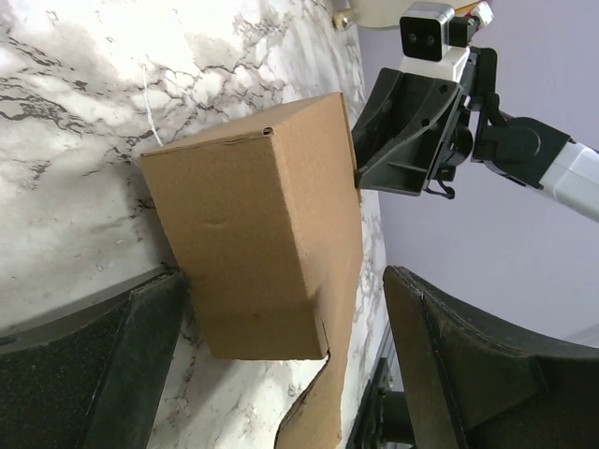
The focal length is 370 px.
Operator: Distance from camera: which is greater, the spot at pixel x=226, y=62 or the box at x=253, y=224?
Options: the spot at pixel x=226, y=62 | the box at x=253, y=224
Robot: the spot at pixel x=226, y=62
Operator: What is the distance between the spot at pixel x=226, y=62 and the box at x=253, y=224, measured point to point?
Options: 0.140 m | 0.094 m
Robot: 0.140 m
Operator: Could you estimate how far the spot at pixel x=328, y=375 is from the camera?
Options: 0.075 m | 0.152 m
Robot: 0.152 m
